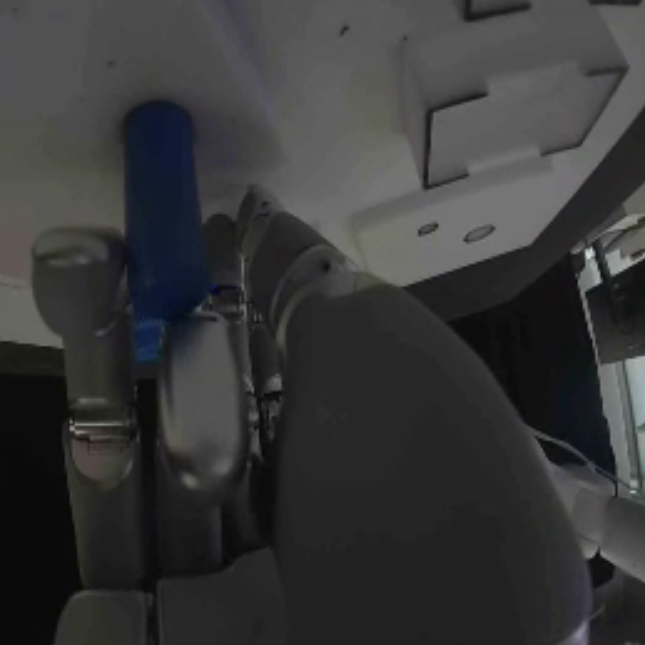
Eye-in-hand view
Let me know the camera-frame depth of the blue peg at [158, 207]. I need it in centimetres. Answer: ~5.9 centimetres.
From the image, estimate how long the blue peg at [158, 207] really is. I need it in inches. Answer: ~1.6 inches.
